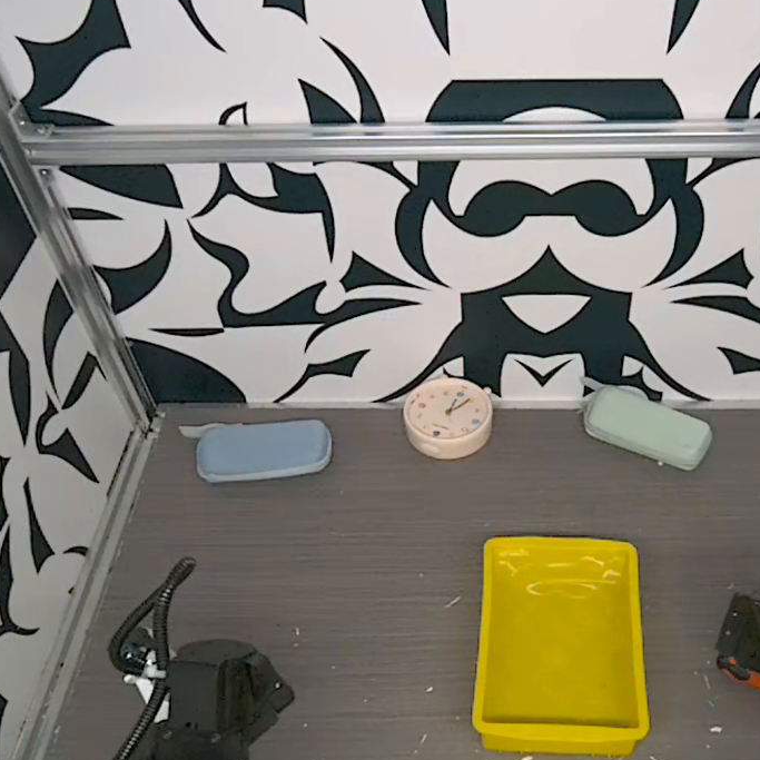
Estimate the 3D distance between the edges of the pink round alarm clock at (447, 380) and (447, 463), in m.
0.130
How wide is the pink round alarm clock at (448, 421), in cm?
13.1
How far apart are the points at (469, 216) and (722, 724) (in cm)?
67.7
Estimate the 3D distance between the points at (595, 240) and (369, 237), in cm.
28.8
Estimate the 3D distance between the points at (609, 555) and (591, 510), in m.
0.103
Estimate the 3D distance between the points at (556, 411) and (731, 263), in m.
0.310
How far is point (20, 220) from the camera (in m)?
1.004
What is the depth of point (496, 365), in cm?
122.4
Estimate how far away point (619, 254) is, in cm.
109.4
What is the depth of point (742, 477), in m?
1.196
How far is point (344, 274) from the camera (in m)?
1.115
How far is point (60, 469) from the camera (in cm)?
108.4
